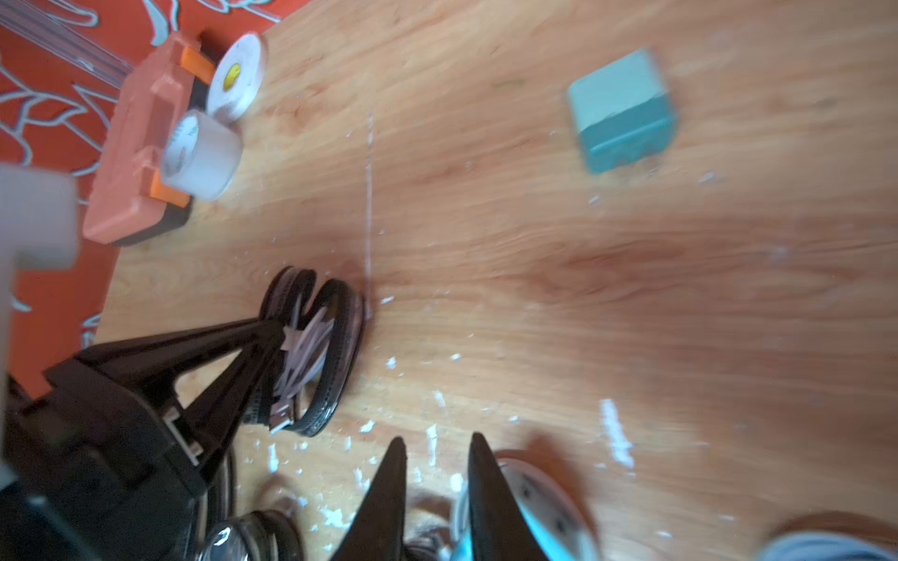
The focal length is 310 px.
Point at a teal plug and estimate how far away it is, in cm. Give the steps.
Location: (622, 108)
Opposite edges: (604, 66), (639, 158)
Size in the image = √((639 − 604)² + (158 − 66)²) = 98 px
Physical size ≈ 5.0 cm
Depth = focal length × physical size ÷ size in the image = 310 × 5.0 ÷ 98 = 15.8 cm
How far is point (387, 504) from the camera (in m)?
0.068
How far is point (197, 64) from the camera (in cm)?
45.9
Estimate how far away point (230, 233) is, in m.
0.371
